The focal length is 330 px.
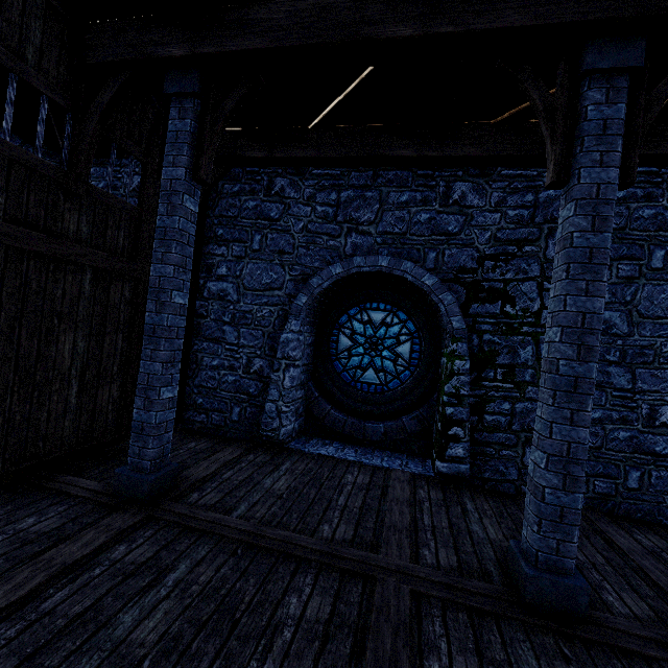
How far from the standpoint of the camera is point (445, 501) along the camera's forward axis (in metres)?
5.16

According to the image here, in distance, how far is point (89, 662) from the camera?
2.22 metres

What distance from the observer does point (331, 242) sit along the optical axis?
21.6ft

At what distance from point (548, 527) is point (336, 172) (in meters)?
6.41

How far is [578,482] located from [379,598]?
6.98 feet

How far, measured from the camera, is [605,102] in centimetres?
316

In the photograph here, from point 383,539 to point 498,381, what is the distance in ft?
11.1

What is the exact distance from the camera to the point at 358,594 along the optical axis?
122 inches

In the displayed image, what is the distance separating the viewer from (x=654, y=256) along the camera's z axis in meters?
5.39

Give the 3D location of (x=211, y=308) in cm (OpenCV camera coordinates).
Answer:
(-261, -55, 712)

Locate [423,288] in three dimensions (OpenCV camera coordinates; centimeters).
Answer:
(163, -83, 609)

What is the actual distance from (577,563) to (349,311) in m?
5.50

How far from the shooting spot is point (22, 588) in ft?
8.85

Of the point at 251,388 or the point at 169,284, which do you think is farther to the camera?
the point at 251,388

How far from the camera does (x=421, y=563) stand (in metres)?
3.61

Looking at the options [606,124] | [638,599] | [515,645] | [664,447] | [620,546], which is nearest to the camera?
[515,645]

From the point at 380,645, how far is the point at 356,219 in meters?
6.06

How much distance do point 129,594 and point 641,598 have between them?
4.97 metres

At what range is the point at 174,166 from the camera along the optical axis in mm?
4172

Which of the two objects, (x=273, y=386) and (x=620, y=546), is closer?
(x=620, y=546)

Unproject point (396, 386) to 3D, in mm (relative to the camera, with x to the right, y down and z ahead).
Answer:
(1364, 1158, 7336)

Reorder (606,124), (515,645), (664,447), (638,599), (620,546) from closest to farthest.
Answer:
1. (515,645)
2. (606,124)
3. (638,599)
4. (620,546)
5. (664,447)

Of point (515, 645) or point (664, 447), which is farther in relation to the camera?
point (664, 447)
